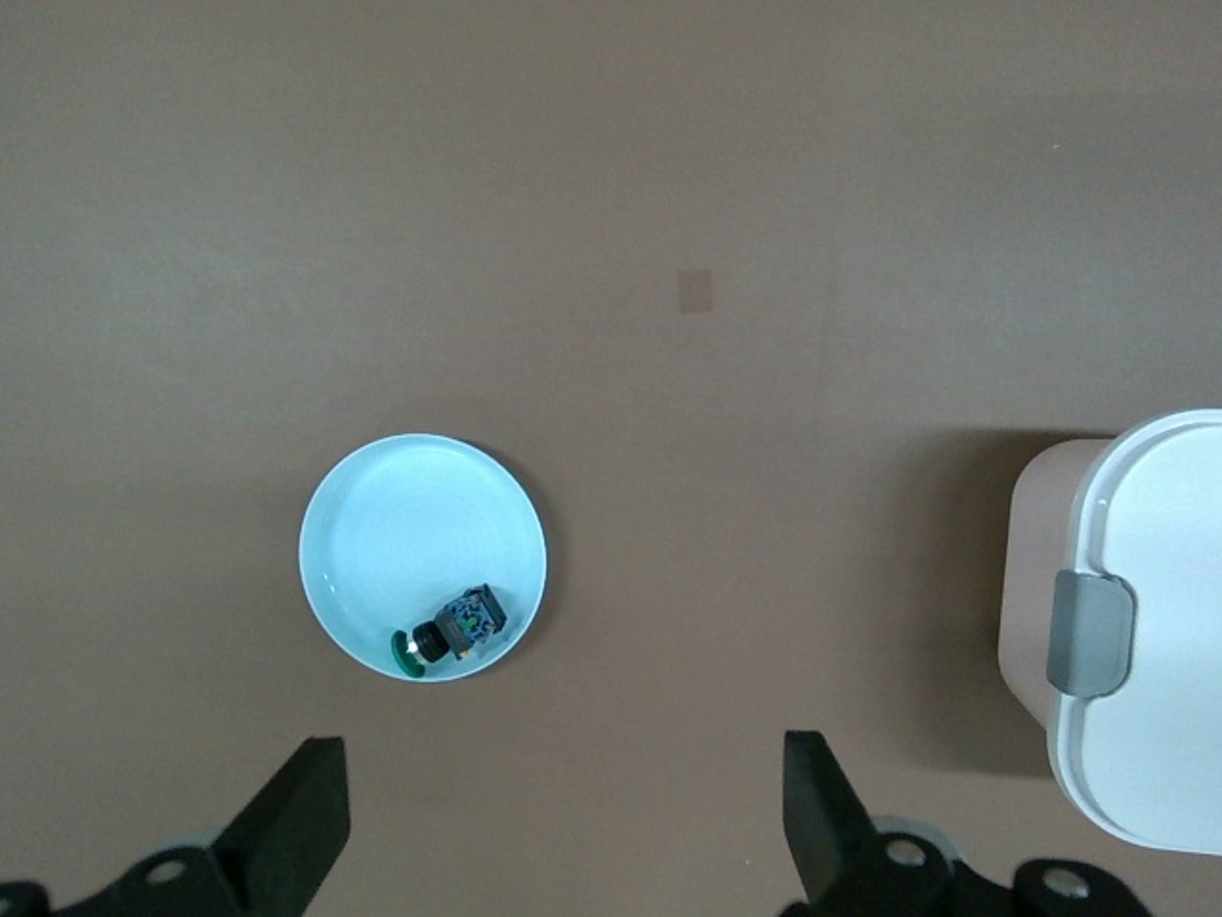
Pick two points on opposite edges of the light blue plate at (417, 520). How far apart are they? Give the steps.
True size ≈ 18.5 cm
Opposite edges: (300, 557), (545, 557)
Apparent size = 545 - 300 = 245 px
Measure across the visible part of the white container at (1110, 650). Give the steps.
True size ≈ 20.9 cm
Opposite edges: (1110, 442), (1110, 831)
Apparent size = 831 - 442 = 389 px
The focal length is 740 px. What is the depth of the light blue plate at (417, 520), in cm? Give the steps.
Distance = focal length * true size / apparent size = 740 * 18.5 / 245 = 55.9 cm
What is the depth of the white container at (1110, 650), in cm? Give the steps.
Distance = focal length * true size / apparent size = 740 * 20.9 / 389 = 39.8 cm
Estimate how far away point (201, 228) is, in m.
0.55
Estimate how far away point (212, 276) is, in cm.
55.3
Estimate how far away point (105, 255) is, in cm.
55.8
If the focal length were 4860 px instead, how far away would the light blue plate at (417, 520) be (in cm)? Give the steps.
Distance = focal length * true size / apparent size = 4860 * 18.5 / 245 = 367.0 cm
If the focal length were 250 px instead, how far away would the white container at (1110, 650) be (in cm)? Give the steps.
Distance = focal length * true size / apparent size = 250 * 20.9 / 389 = 13.4 cm
